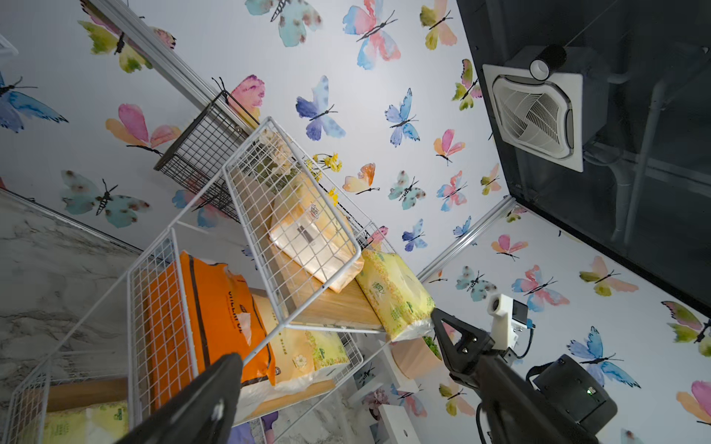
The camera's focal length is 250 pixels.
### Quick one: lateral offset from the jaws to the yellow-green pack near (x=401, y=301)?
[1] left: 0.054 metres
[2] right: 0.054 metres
2

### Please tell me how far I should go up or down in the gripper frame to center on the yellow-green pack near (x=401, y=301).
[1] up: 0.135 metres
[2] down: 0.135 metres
2

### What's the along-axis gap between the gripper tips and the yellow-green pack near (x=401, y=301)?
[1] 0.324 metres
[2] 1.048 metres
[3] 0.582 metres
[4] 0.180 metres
4

